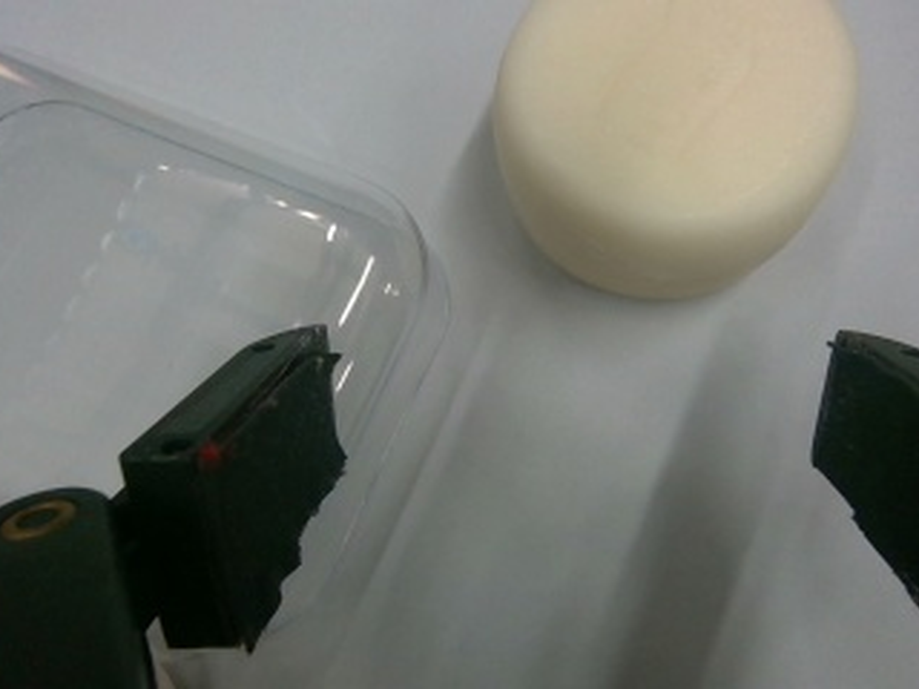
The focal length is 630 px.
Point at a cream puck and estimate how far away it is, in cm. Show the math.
Pixel: (676, 136)
Opposite edges: (498, 150), (845, 150)
Size in pixels = 845 - 498 = 347 px
Actual size ~ 5.9 cm
Distance = focal length * actual size / size in pixels = 630 * 5.9 / 347 = 10.7 cm
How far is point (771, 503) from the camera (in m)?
0.124
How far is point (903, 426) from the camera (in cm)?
7.5
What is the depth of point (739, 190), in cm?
10.1
